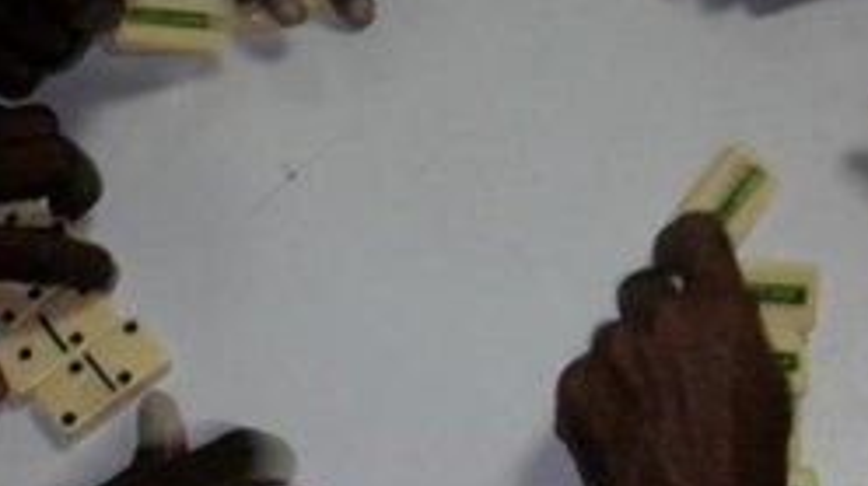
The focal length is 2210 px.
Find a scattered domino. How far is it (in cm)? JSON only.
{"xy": [99, 379], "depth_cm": 83.0}
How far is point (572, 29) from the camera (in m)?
0.91
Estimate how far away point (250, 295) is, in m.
0.85
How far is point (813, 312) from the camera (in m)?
0.84
